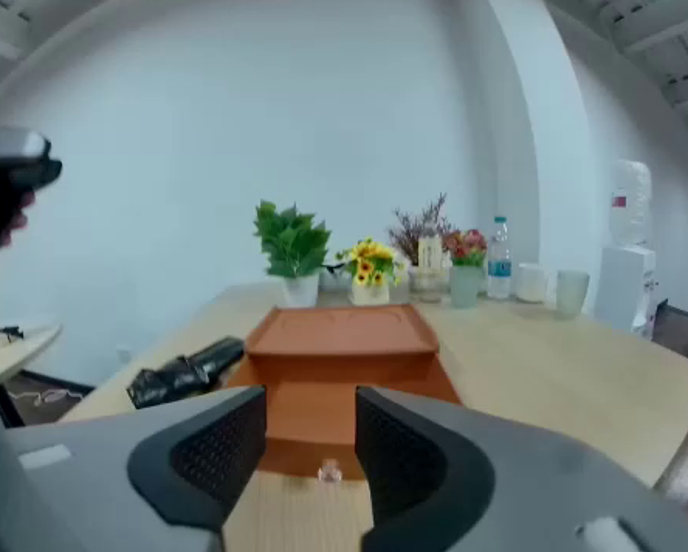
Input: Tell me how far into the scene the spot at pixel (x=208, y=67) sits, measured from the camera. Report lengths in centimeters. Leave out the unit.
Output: 76.5
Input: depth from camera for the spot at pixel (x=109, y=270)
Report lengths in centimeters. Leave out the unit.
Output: 87.3
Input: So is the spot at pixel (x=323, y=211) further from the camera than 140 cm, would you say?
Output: nope
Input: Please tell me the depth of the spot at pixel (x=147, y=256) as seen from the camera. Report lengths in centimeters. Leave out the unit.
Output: 90.4
